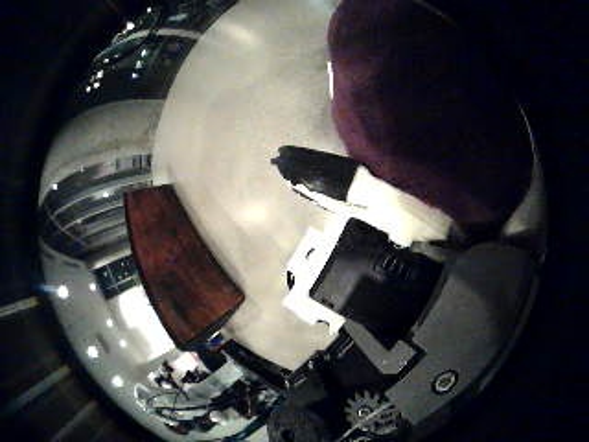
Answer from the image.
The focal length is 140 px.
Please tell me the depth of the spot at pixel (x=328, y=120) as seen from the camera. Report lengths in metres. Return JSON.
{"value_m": 0.08}
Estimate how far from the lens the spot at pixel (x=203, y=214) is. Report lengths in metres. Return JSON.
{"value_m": 0.22}
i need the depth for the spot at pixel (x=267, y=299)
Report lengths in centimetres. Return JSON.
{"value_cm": 18}
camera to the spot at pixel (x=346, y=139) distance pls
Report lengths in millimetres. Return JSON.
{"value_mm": 37}
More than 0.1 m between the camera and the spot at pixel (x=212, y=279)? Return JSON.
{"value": true}
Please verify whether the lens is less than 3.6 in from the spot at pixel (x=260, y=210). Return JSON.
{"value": false}
